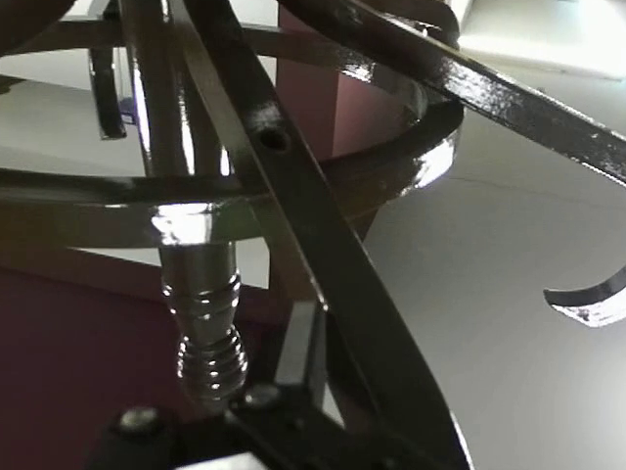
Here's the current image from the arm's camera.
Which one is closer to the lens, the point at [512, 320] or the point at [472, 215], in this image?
The point at [512, 320]
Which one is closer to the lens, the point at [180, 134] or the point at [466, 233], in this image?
The point at [180, 134]
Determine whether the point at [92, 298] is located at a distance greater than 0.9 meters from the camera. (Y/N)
Y
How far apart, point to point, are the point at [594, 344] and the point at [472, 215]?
0.90 meters
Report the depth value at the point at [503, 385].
2.05 meters
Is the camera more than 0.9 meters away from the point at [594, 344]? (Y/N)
Y
